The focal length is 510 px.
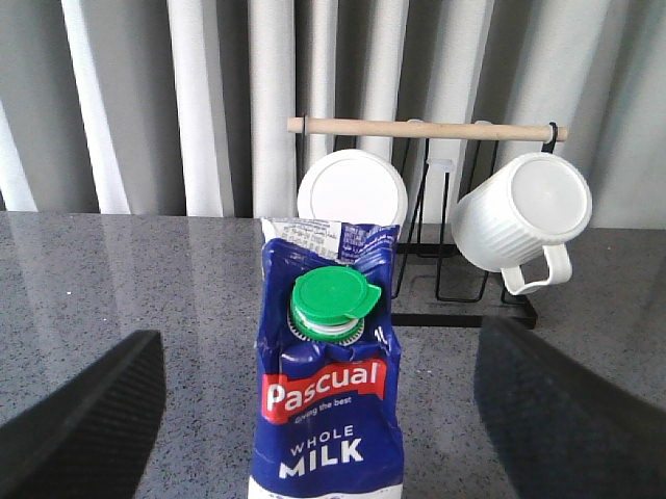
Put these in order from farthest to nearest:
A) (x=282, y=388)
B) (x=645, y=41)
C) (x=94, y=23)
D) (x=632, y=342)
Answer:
(x=645, y=41) → (x=94, y=23) → (x=632, y=342) → (x=282, y=388)

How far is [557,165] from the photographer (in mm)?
405

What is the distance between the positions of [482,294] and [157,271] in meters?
0.330

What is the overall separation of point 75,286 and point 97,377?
1.572 ft

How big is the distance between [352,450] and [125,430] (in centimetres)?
14.6

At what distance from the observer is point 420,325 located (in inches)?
18.70

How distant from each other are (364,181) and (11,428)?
1.103ft

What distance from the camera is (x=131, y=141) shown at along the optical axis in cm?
59.2

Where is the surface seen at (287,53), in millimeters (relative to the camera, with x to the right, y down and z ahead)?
(-46, -174, 515)

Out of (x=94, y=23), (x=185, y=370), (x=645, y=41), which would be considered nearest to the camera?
(x=185, y=370)

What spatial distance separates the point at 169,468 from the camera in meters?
0.341

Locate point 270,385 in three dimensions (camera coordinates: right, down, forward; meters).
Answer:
(-0.023, 0.058, 0.187)

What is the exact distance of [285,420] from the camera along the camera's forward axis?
19.1cm

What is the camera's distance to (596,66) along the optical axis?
0.577 meters

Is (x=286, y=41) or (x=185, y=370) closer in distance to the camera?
(x=185, y=370)

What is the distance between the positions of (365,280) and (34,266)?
46.5 centimetres

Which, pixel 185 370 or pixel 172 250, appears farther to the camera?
pixel 172 250

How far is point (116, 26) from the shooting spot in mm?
532

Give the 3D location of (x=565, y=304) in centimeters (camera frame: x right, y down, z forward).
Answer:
(23.8, 8.0, 52.7)

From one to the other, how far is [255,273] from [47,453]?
47.7cm

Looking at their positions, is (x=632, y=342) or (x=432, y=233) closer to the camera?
(x=632, y=342)

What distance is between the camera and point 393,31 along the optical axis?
1.613 feet

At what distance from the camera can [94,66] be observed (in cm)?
53.6
